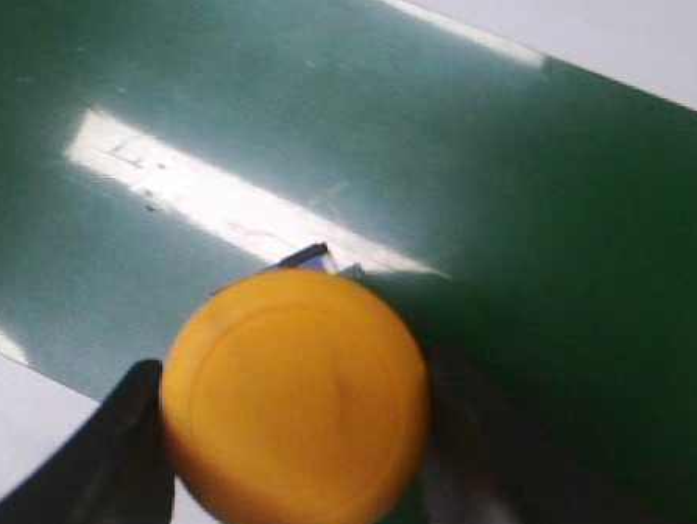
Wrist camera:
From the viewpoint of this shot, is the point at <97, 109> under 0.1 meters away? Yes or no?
No
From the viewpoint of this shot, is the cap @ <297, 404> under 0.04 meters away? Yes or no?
No
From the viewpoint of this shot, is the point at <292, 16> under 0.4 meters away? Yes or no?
Yes
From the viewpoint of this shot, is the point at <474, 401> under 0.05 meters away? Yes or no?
No
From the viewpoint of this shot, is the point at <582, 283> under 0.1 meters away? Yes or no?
No
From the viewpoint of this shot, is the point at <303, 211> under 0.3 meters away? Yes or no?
Yes
